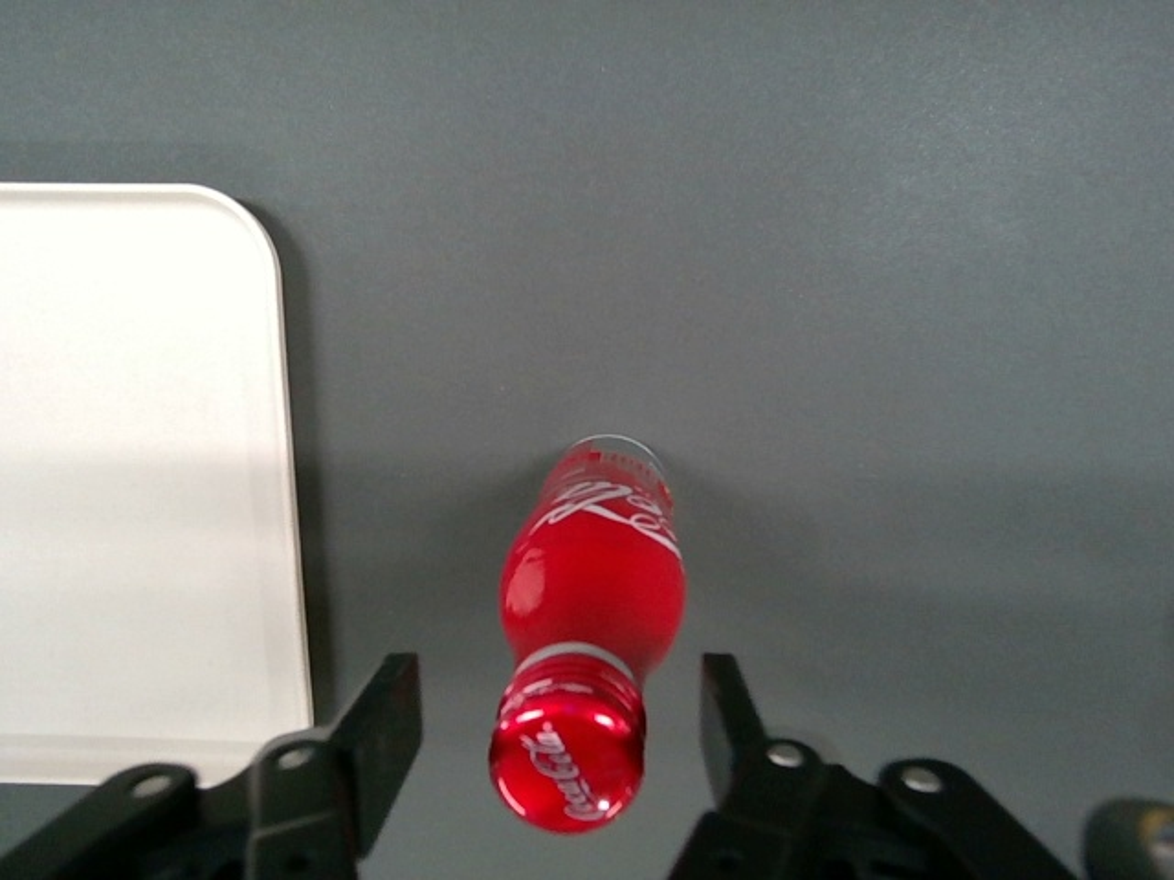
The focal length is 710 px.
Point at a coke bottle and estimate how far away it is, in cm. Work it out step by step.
Position in the image: (587, 605)
Endpoints: (501, 613), (666, 654)
Apparent span = √((666 - 501)² + (654 - 613)²) = 170 px
Physical span ≈ 4.1 cm
Distance from the camera = focal length × physical span / apparent span = 710 × 4.1 / 170 = 17.1 cm
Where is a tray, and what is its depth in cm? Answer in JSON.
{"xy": [131, 475], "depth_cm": 30.9}
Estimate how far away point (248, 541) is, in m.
0.312
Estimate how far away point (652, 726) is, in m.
0.323
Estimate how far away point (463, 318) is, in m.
0.295
